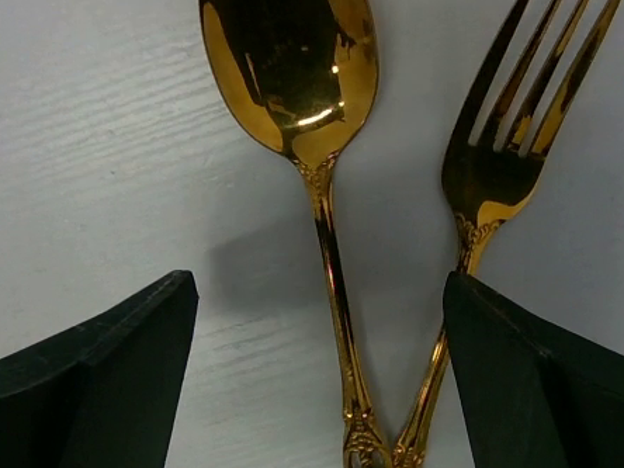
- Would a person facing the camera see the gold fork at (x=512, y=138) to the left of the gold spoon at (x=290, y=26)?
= yes
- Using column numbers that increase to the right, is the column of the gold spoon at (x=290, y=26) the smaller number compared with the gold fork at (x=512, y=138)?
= yes
